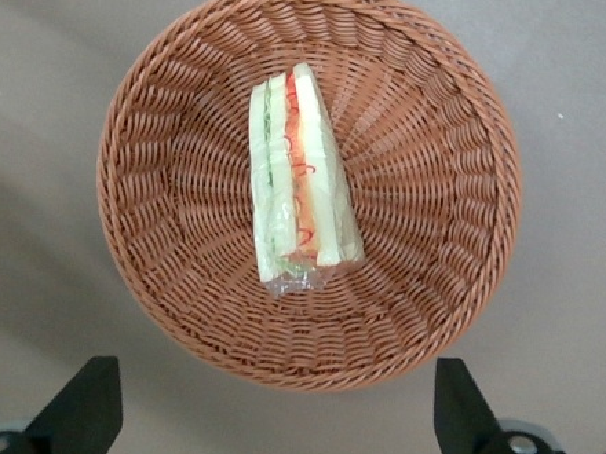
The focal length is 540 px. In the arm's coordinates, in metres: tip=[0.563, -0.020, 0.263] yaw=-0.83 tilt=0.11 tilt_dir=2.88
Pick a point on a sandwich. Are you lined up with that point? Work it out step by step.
Sandwich: pixel (299, 180)
Where the gripper would land: (322, 230)
Gap right in the picture ≈ -0.016 m
Gap up in the picture ≈ 0.024 m
Picture right, in the arm's axes = (cos(yaw), sin(yaw)) = (cos(-0.83), sin(-0.83)) = (0.675, -0.738)
Picture up, in the arm's axes = (-sin(yaw), cos(yaw)) = (0.738, 0.675)
Move = gap right * picture right + gap up * picture up = -0.016 * (0.675, -0.738) + 0.024 * (0.738, 0.675) = (0.007, 0.028) m
Goal = tip + move = (0.563, -0.020) + (0.007, 0.028) = (0.570, 0.008) m
Distance to move = sqrt(0.007^2 + 0.028^2) = 0.029 m
Lined up (within 0.02 m)? 0.029 >= 0.02, so no
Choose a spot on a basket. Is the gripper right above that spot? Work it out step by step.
Basket: pixel (429, 270)
Where the gripper would land: (322, 230)
Gap right in the picture ≈ 0.072 m
Gap up in the picture ≈ -0.063 m
Picture right, in the arm's axes = (cos(yaw), sin(yaw)) = (cos(-0.83), sin(-0.83)) = (0.675, -0.738)
Picture up, in the arm's axes = (-sin(yaw), cos(yaw)) = (0.738, 0.675)
Move = gap right * picture right + gap up * picture up = 0.072 * (0.675, -0.738) + (-0.063) * (0.738, 0.675) = (0.002, -0.096) m
Goal = tip + move = (0.563, -0.020) + (0.002, -0.096) = (0.565, -0.116) m
Distance to move = sqrt(0.002^2 + (-0.096)^2) = 0.096 m
Lined up (within 0.02 m)? 0.096 >= 0.02, so no
